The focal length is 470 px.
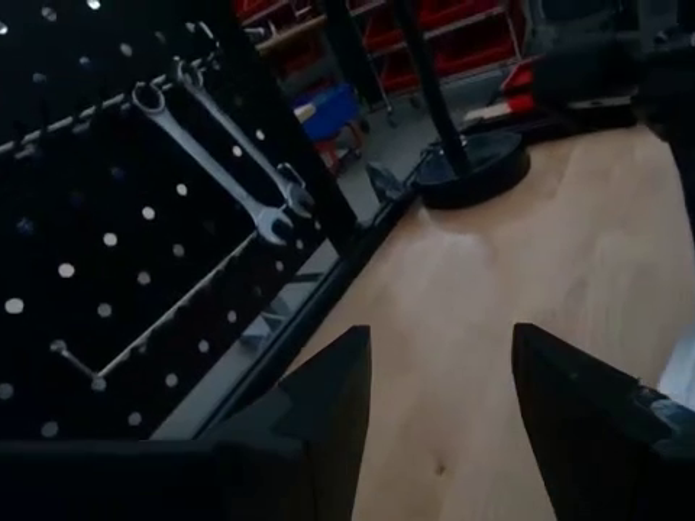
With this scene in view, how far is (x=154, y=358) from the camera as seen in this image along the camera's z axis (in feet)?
1.075

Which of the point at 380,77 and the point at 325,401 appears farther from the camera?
the point at 380,77

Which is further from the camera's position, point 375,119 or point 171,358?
point 375,119

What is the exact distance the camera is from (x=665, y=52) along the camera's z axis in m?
0.182

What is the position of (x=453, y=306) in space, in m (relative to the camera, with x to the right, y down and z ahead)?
(0.082, 0.035, 0.355)

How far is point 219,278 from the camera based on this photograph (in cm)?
37.5

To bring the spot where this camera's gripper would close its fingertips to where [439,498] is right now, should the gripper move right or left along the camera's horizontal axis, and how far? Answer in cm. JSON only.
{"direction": "right", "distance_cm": 2.5}

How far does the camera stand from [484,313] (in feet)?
1.091

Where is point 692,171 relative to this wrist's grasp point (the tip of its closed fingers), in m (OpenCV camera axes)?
(0.123, -0.058, 0.074)

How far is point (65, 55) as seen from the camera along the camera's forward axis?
0.314 meters

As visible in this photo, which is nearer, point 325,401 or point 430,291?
point 325,401

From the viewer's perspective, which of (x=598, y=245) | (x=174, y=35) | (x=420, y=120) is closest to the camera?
(x=598, y=245)

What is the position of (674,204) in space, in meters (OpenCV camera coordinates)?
(0.249, -0.043, 0.333)

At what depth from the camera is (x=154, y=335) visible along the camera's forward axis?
1.076ft

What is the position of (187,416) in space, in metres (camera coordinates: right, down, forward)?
(-0.111, 0.109, 0.338)

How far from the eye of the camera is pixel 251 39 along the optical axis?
43.0 centimetres

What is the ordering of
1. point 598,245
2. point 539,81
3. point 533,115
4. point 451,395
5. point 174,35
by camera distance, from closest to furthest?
point 539,81, point 451,395, point 598,245, point 174,35, point 533,115

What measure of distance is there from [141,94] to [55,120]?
0.063 meters

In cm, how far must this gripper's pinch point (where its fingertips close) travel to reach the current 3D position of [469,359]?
20.6

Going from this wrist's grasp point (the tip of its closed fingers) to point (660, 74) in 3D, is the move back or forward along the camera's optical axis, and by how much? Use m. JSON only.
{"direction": "forward", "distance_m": 0.078}

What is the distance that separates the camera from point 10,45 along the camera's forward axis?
11.49 inches

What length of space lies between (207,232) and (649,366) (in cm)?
31.2

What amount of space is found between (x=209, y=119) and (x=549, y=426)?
0.367m

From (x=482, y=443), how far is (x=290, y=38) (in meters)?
4.018

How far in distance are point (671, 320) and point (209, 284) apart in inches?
12.31

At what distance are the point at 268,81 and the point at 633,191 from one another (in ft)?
1.096

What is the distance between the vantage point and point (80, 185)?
310 mm
